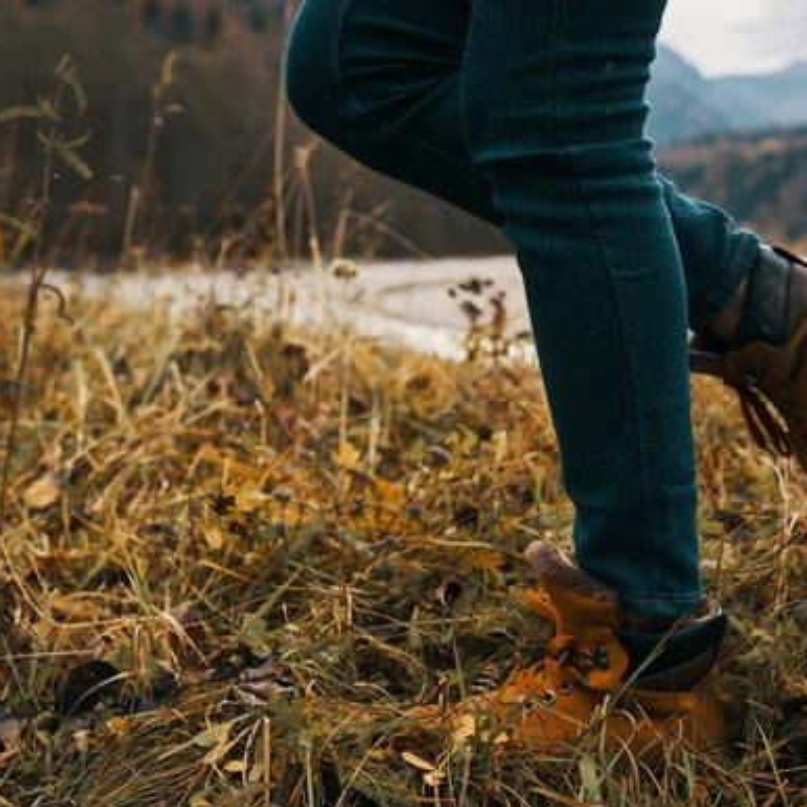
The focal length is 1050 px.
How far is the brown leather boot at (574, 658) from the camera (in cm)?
103.9
